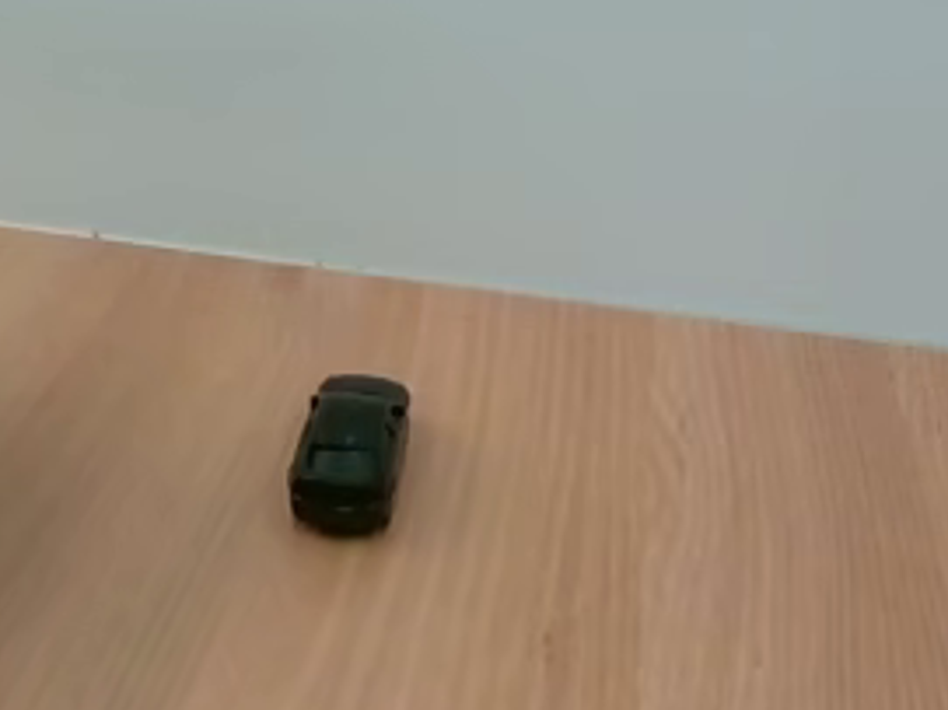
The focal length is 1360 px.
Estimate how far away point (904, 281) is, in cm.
47.3
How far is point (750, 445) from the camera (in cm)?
41.8
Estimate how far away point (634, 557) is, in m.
0.37
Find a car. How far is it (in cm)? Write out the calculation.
Position in the image: (344, 449)
Opposite edges: (297, 445), (400, 465)
Size in the image = √((400 − 297)² + (465 − 445)²) = 105 px
Real size ≈ 2.7 cm
Depth = focal length × real size / size in the image = 1360 × 2.7 / 105 = 35.0 cm
